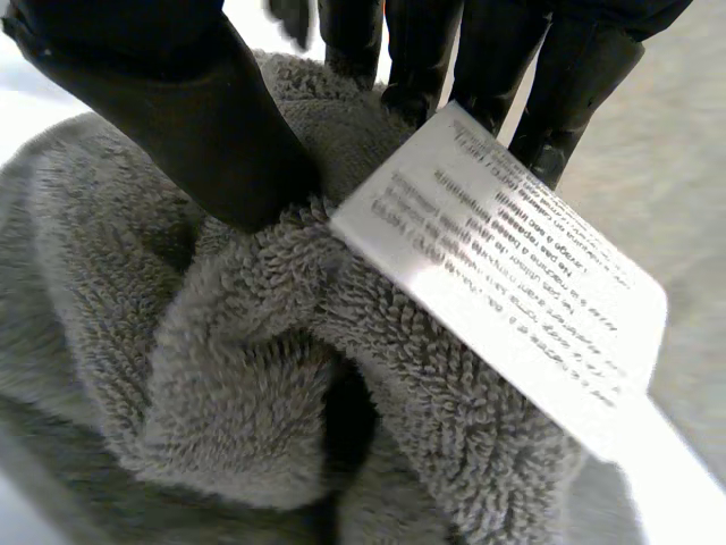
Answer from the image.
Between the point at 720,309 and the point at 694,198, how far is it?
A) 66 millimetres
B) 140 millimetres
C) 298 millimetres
B

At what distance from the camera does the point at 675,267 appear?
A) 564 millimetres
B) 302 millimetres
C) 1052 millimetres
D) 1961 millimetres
A

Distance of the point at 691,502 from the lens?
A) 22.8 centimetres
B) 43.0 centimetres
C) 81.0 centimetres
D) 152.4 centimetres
B

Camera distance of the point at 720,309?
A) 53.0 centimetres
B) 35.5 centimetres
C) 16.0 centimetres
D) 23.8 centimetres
A

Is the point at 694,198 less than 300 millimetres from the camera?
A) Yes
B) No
B

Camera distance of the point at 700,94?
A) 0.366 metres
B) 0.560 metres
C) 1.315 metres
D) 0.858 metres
B

